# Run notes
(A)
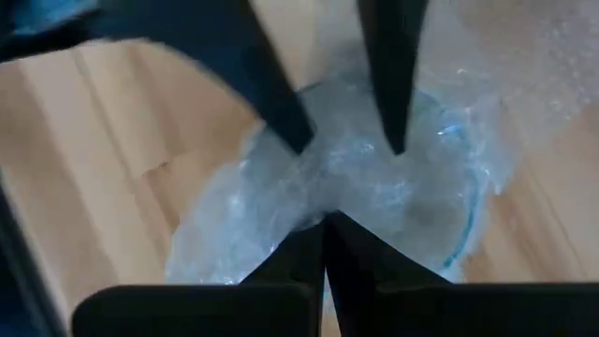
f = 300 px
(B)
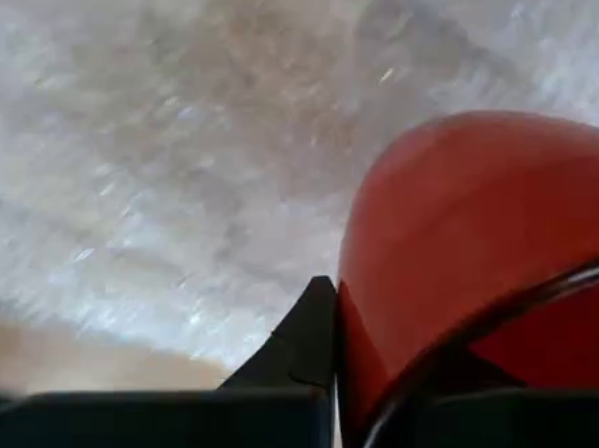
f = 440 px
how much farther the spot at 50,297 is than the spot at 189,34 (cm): 3.7
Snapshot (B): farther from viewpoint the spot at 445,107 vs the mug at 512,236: spot at 445,107
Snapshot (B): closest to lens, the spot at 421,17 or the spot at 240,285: spot at 421,17
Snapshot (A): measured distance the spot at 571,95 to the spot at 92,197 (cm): 35.8
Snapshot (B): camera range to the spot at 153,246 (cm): 17.6
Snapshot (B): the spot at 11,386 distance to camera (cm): 19.8
